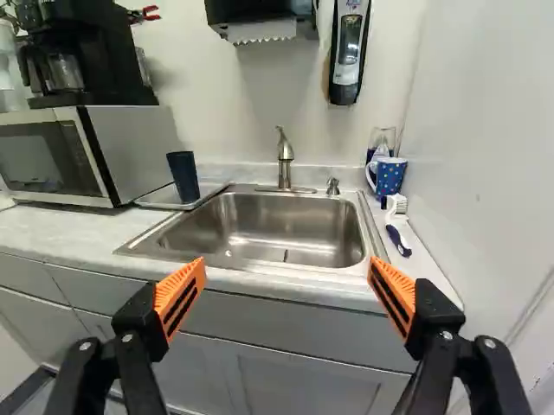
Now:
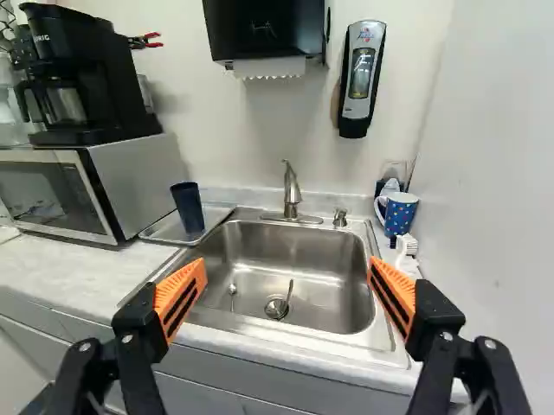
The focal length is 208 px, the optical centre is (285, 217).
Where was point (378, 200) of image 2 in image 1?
[369, 166]
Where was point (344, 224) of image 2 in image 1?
[337, 193]
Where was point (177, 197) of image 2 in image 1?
[172, 164]
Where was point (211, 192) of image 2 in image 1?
[207, 169]
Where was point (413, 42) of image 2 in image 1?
[397, 12]
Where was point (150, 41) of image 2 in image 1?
[148, 13]
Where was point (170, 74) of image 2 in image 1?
[167, 50]
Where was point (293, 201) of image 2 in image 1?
[286, 159]
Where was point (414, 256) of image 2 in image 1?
[404, 213]
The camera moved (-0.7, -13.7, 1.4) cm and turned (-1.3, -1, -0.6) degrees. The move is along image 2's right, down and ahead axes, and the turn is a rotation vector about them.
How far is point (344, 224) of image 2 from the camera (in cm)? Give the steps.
Same point in image 1: (337, 193)
Lens distortion: small
With the camera's turn undone = (337, 193) rotated by (1.3, 1, 0.6) degrees = (341, 189)
Parallax in y = 189 - 224 = -35 px
Pixels from centre = 189 - 217 = -28 px
Depth = (focal length × move down - pixels from centre × move ahead) / parallax = (208 × (-13.7) - (-28) × 1.4) / (-35) = (-2849.6 - (-39.2)) / (-35) = -2810.4 / (-35) = 80.3 cm
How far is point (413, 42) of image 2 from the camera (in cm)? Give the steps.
Same point in image 1: (397, 12)
Lens distortion: too large to triangulate
Depth by eye ≈ 59.5 cm
